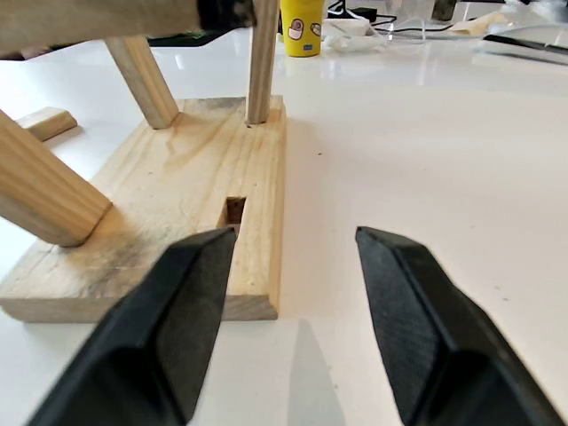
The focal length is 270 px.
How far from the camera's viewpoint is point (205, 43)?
1.973 feet

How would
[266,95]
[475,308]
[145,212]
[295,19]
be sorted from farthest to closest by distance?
[295,19], [266,95], [145,212], [475,308]

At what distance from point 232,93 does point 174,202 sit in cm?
25.2

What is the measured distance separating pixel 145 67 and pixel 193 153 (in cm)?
8.6

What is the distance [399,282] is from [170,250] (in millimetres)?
60

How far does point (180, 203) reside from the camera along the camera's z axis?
166 mm

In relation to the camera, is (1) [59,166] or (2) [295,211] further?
(2) [295,211]

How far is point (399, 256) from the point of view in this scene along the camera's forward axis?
69mm

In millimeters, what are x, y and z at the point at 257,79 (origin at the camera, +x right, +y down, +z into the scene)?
(-24, -116, 214)

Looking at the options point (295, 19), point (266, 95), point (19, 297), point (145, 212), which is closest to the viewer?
point (19, 297)

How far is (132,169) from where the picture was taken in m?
0.197

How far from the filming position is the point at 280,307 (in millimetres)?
134

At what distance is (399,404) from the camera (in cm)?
6.9

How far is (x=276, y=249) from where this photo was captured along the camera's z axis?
146 millimetres

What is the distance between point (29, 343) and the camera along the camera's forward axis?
12.8 cm

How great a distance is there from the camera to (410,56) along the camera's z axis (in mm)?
455

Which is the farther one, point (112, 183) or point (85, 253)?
point (112, 183)

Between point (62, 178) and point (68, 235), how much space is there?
0.093 feet

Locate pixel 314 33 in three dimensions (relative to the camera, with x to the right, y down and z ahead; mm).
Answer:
(45, -336, 472)

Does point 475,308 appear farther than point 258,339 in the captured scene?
No

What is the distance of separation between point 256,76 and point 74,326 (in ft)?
0.663

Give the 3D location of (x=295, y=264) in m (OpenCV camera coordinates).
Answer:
(0.004, 0.022, 0.152)

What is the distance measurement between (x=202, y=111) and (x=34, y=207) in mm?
185
